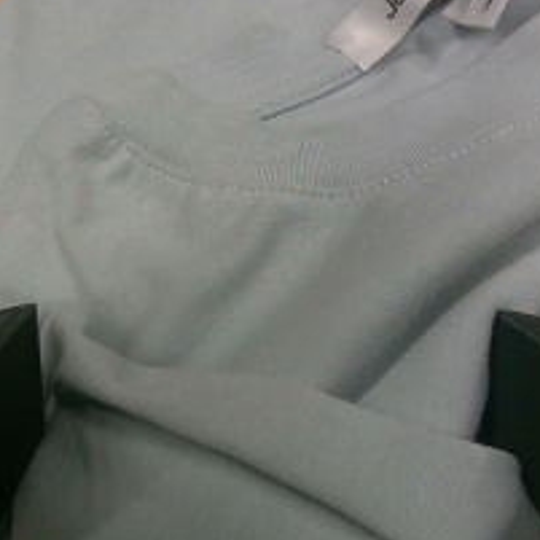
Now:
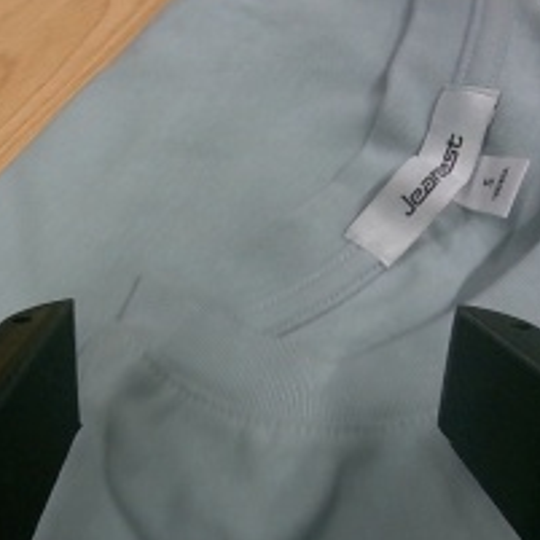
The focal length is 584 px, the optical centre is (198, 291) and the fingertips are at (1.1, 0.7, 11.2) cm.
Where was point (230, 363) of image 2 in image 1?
[186, 137]
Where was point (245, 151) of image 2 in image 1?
out of view
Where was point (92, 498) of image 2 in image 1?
[42, 247]
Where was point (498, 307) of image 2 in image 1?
[470, 84]
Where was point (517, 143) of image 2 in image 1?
out of view
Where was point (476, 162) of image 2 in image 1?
out of view
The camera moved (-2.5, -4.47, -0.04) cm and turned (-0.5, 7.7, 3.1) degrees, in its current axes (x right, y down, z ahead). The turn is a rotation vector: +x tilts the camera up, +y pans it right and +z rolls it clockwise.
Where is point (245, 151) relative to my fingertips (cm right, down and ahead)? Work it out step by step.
Same point in image 1: out of view, so can't triangulate
Estimated depth: about 15.6 cm
Right of the camera = (x - centre x) * depth / focal length = (245 - 198) * 15.6 / 584 = 1.3 cm
Down from the camera = (y - centre y) * depth / focal length = (151 - 291) * 15.6 / 584 = -3.7 cm
From the fingertips = (right, down, depth) - fingertips = (1.3, -3.7, 15.6) - (1.1, 0.7, 11.2) = (0.2, -4.4, 4.4) cm
Between the fingers? no
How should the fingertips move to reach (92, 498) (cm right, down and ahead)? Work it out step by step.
Same point in image 1: (42, 247)
Lens distortion: small
Without the rotation = (42, 247) rotated by (0.5, -7.7, -3.1) degrees = (-48, 251)
Disparity in y = 251 - 498 = -247 px
Pixels from centre = 251 - 291 = -40 px
Depth = (focal length * move down - pixels from centre * move ahead) / disparity = (584 * (-4.47) - (-40) * (-0.04)) / (-247) = (-2610.48 - 1.6) / (-247) = -2612.08 / (-247) = 10.6 cm
Right of the camera = (x - centre x) * depth / focal length = (92 - 198) * 10.6 / 584 = -1.9 cm
Down from the camera = (y - centre y) * depth / focal length = (498 - 291) * 10.6 / 584 = 3.8 cm
From the fingertips = (right, down, depth) - fingertips = (-1.9, 3.8, 10.6) - (1.1, 0.7, 11.2) = (-3.0, 3.1, -0.6) cm
Between the fingers? no
